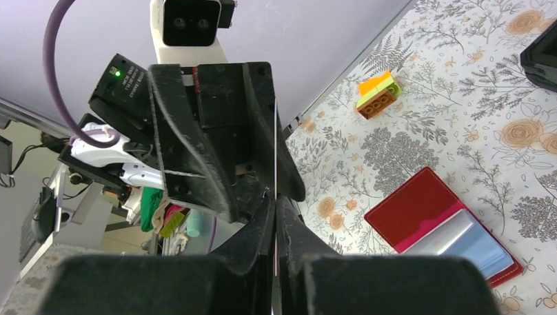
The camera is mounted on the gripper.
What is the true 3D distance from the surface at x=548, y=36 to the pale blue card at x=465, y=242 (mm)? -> 252
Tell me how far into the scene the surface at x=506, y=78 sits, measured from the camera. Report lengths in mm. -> 404
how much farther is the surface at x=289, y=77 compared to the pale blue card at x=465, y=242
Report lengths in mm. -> 437
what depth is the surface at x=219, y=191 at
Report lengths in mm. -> 178
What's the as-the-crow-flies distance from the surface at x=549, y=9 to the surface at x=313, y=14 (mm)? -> 425
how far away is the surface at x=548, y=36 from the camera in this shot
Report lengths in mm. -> 337
